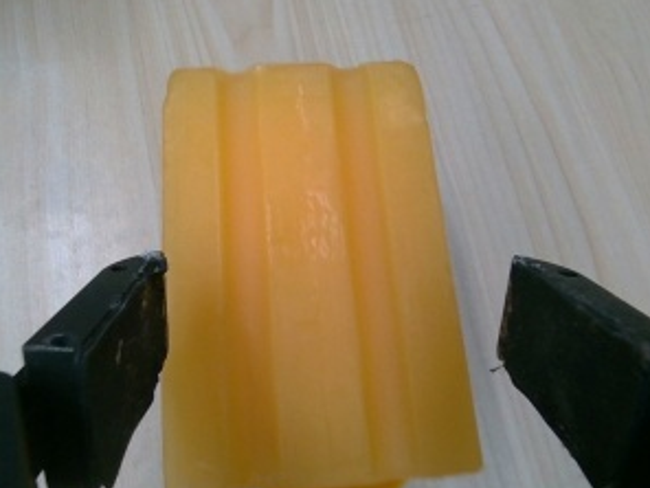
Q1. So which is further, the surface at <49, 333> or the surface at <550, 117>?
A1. The surface at <550, 117>.

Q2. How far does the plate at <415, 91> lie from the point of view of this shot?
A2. Not in view.

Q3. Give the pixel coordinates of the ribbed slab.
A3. <312, 269>

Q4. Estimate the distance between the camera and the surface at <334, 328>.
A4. Roughly 11.2cm.

